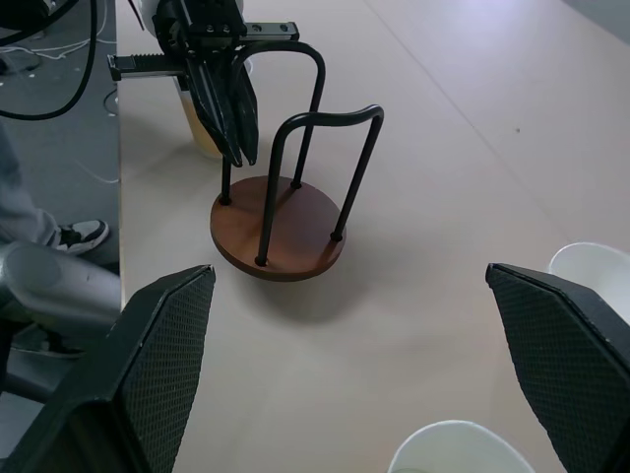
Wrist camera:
is the point at (186, 336) nearer to camera compared to the point at (239, 29)
yep

How far does the point at (196, 89) lie from the point of view of this shot in cm? Reply in plain English.
Seen from the camera, the point at (196, 89) lies at a depth of 22.7 centimetres.

Checking: how far is the point at (462, 35) from the point at (196, 89) in cm? Reply in plain English.
A straight line from the point at (462, 35) to the point at (196, 89) would be 56.2 centimetres long.

For this image, determine the depth of the point at (462, 35). Answer in cm. Reply in plain English.
The point at (462, 35) is at a depth of 62.6 centimetres.

